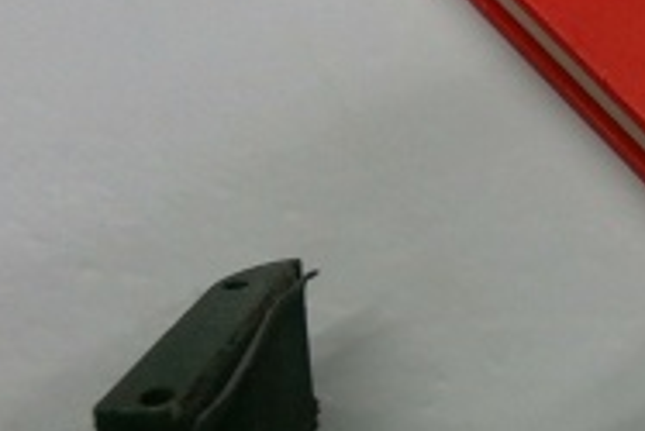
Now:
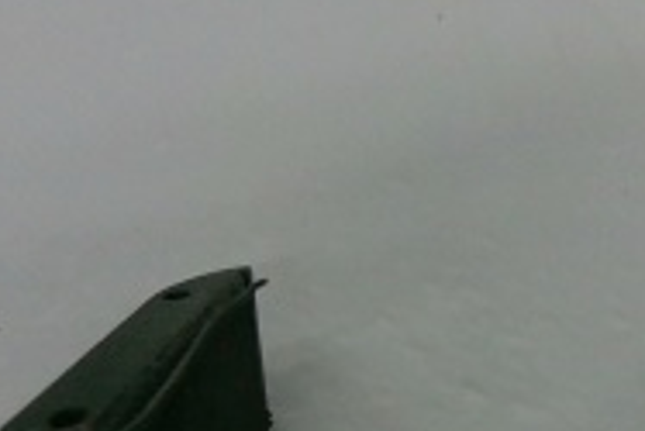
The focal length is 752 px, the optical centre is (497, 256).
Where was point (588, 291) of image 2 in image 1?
[200, 167]
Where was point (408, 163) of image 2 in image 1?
[41, 77]
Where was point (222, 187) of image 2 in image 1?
out of view
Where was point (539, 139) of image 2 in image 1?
[166, 40]
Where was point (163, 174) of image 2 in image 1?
out of view
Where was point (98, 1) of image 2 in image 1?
out of view
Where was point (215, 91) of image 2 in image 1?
out of view
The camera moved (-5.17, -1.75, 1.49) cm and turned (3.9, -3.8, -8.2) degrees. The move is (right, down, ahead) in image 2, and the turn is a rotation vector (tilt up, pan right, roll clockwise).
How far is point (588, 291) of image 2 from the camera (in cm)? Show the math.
Same point in image 1: (200, 167)
Lens distortion: small
Corrected for the turn = (200, 167) rotated by (-3.9, 3.8, 8.2) degrees = (270, 183)
Disparity in x = 270 - 588 = -318 px
Pixels from centre = 270 - 497 = -227 px
Depth = (focal length × move right - pixels from centre × move ahead) / disparity = (752 × (-5.17) - (-227) × 1.49) / (-318) = (-3887.84 - (-338.23)) / (-318) = -3549.61 / (-318) = 11.2 cm
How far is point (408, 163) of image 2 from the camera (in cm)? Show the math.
Same point in image 1: (41, 77)
Lens distortion: small
Corrected for the turn = (41, 77) rotated by (-3.9, 3.8, 8.2) degrees = (138, 79)
Disparity in x = 138 - 408 = -270 px
Pixels from centre = 138 - 497 = -359 px
Depth = (focal length × move right - pixels from centre × move ahead) / disparity = (752 × (-5.17) - (-359) × 1.49) / (-270) = (-3887.84 - (-534.91)) / (-270) = -3352.93 / (-270) = 12.4 cm
